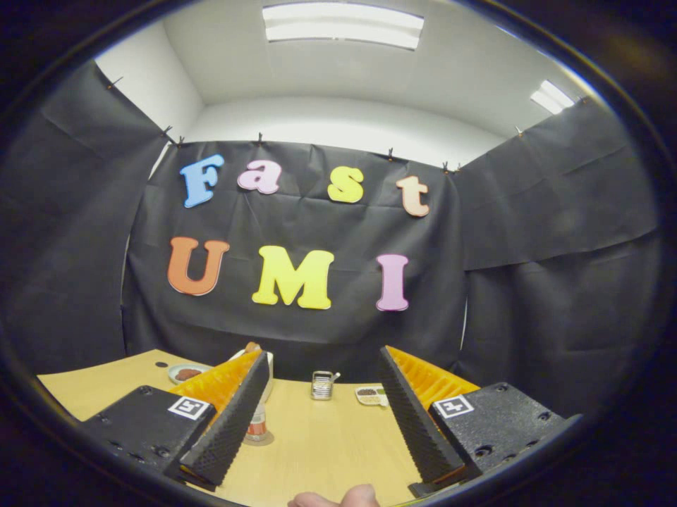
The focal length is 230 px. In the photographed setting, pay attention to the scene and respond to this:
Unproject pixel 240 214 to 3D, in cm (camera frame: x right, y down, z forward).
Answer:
(-50.5, -23.7, 110.6)

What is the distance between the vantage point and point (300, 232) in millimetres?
1113

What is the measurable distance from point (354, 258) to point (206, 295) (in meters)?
0.729

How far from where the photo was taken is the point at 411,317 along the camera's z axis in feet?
3.361

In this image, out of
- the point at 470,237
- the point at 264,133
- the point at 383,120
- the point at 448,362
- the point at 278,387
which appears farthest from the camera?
the point at 383,120

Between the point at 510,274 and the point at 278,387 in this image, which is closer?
the point at 278,387

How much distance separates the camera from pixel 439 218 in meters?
1.212

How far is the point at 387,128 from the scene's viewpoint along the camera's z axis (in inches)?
66.48

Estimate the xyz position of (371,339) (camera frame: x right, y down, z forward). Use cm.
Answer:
(15.5, 44.1, 96.3)

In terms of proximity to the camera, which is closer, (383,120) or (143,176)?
(143,176)

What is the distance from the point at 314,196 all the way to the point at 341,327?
775 mm

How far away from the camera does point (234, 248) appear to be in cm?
103.4

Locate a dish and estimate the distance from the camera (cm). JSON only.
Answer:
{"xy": [187, 373], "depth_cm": 60.4}

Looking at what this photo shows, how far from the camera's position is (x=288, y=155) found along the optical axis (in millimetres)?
1301

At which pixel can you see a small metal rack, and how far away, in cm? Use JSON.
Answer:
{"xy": [322, 384], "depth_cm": 64.8}

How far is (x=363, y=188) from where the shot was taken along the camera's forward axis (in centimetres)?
126.1

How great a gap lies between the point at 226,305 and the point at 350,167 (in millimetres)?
1100

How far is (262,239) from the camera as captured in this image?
107.1 centimetres

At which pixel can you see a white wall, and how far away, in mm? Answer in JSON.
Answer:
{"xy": [330, 131], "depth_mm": 1611}

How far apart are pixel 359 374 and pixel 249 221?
99.4cm

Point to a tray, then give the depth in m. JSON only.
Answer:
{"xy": [371, 396], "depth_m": 0.629}

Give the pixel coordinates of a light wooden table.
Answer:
[316, 443]
